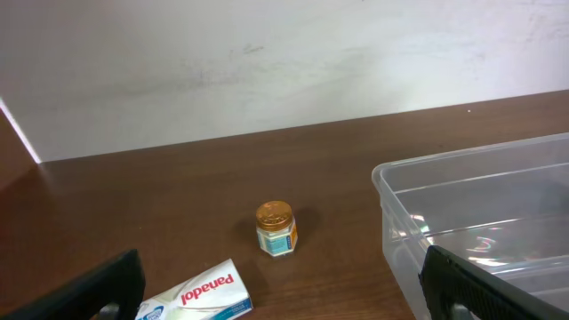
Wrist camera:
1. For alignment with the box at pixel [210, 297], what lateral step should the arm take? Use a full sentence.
The TCP must translate sideways to align with the box at pixel [210, 297], by 3 in to the left.
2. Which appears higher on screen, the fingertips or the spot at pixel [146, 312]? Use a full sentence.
In the picture, the fingertips appear higher than the spot at pixel [146, 312].
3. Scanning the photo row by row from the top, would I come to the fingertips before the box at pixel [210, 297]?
Yes.
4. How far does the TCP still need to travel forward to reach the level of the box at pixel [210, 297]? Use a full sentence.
Projected onto the approach axis, the distance from the fingertips to the box at pixel [210, 297] comes to 4 in.
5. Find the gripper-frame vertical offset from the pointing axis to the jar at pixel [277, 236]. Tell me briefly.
Go 5 in down.
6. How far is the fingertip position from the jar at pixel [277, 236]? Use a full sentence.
The Euclidean distance from the gripper fingertips to the jar at pixel [277, 236] is 9 in.
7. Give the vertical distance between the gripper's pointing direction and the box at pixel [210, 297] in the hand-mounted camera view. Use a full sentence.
For the arm to point straight at the box at pixel [210, 297], its up/down shift in the gripper's own frame is 6 in down.
